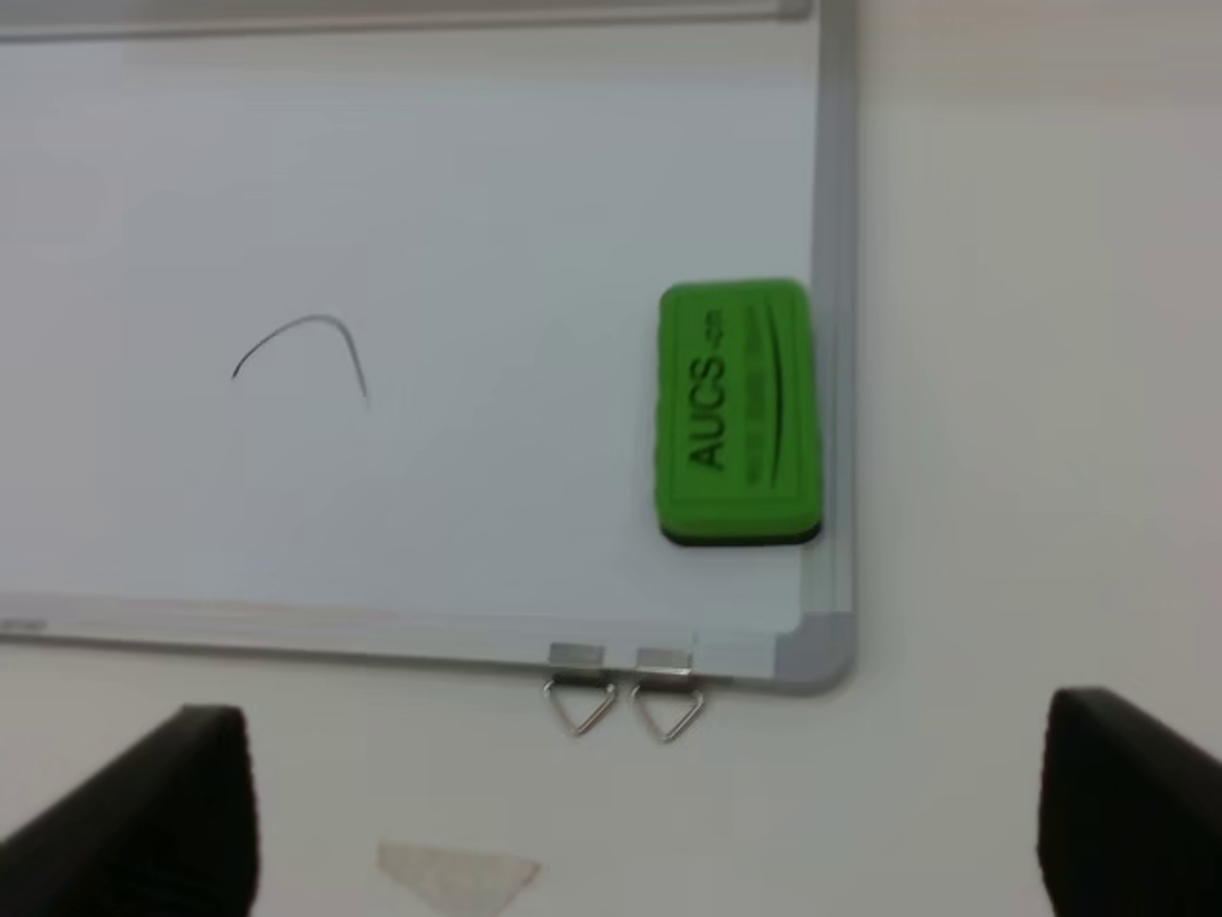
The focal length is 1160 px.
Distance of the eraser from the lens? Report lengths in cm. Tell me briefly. Its depth is about 43.3 cm.
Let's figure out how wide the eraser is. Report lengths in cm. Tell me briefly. My estimate is 5.9 cm.
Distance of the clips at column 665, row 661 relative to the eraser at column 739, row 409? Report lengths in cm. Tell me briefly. It's about 9.9 cm.
